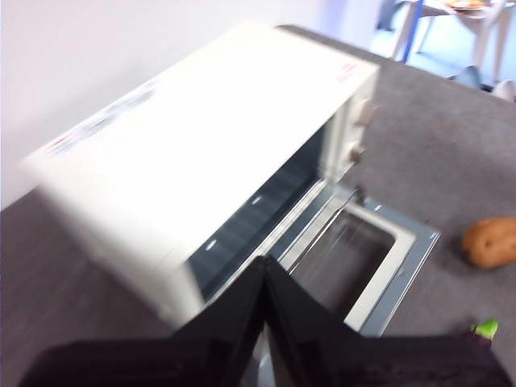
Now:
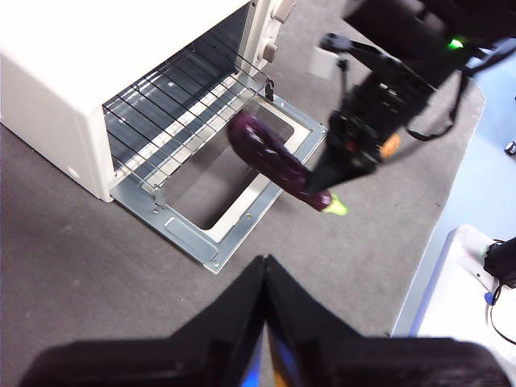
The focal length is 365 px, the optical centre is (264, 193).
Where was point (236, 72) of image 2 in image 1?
[321, 179]
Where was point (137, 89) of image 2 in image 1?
hidden
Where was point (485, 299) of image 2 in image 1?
out of view
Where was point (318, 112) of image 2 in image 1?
[420, 207]
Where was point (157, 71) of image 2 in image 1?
hidden
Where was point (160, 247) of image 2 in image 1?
out of view
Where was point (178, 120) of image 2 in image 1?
[264, 245]
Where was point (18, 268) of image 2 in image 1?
out of view
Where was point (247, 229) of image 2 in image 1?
hidden
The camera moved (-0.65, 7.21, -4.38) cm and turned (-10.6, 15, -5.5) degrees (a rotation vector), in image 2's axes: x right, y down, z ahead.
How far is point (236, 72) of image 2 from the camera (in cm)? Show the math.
In image 1: (321, 179)
Lens distortion: small
Corrected for the turn = (321, 179) rotated by (10.6, -15, 5.5) degrees = (229, 111)
Disparity in y = 111 - 72 = 39 px
Pixels from centre = 111 - 193 = -82 px
Depth = (focal length * move down - pixels from centre * move ahead) / disparity = (365 * 7.21 - (-82) * (-4.38)) / 39 = (2631.65 - 359.16) / 39 = 2272.49 / 39 = 58.3 cm
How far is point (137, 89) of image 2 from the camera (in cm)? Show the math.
In image 1: hidden, so can't triangulate
Estimated depth ~ 54.3 cm
